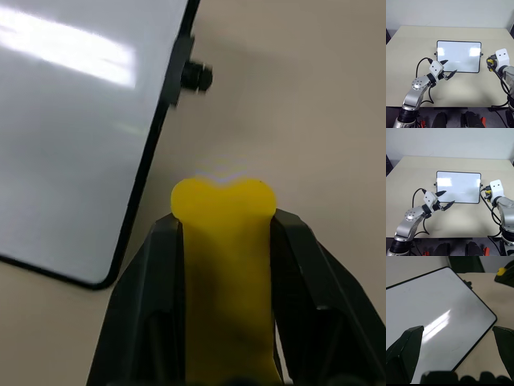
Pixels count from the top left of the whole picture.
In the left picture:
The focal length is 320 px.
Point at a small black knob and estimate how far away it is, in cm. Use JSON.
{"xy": [197, 77], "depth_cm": 15.5}
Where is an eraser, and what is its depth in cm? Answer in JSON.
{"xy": [226, 266], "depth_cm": 8.8}
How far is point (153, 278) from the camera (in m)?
0.07
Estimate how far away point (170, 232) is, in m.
0.08
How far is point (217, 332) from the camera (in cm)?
8.6
